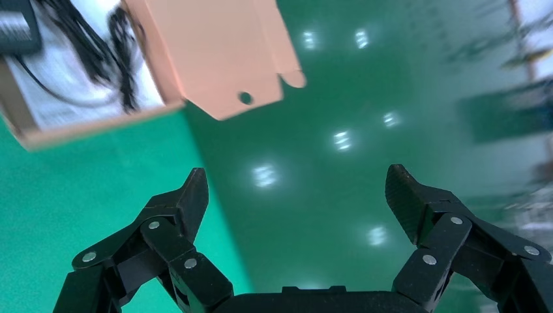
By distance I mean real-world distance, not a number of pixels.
distance from the point at <526, 250> to the point at <441, 285>? Tell me briefly. 35 mm or so.
Which has more distance from the camera: the point at <540, 256> or the point at <198, 205>? Tell me briefly. The point at <198, 205> is further away.
which is nearer, the point at <129, 208> or the point at <526, 250>
Tell me briefly. The point at <526, 250> sits closer.
How far apart are the point at <198, 205> and the point at <31, 77> in real space, point to point? Tell me briefly. Approximately 324 mm.
Would you say the point at <441, 285> or the point at <31, 77> is farther from the camera? Tell me briefly. The point at <31, 77> is farther.
Estimate the camera's range to the point at <439, 257>. Tell me briefly. Approximately 81 mm.
distance from the point at <129, 208> to the point at <540, 256>? Tell me briefly. Roughly 400 mm.
